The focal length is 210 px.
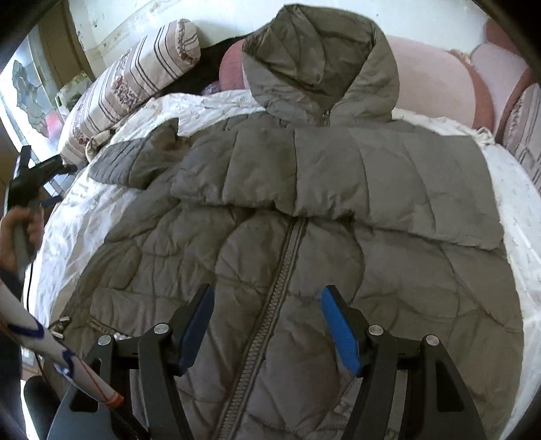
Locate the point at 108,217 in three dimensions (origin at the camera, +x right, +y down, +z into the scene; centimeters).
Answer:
(-28.3, -3.3, 29.0)

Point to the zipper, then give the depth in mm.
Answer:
(271, 305), 150 mm

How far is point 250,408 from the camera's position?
10.1 centimetres

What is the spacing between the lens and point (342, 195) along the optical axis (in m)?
0.178

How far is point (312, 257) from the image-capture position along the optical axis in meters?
0.166

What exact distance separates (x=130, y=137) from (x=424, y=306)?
2.442 feet

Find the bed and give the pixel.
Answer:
(521,210)

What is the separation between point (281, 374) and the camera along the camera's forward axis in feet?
0.368

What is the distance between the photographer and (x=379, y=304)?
12.8 cm

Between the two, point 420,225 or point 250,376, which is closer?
point 250,376

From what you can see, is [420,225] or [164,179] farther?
[164,179]

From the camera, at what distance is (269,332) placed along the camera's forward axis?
0.135 m

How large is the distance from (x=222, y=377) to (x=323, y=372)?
2.64 inches

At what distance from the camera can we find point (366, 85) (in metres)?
0.244

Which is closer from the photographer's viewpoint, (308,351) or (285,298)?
(308,351)

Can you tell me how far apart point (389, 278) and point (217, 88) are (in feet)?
2.111

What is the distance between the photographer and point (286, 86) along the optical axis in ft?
0.992

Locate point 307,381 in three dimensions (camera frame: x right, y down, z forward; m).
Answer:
(0.026, 0.093, 0.106)

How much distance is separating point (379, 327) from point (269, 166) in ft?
0.574
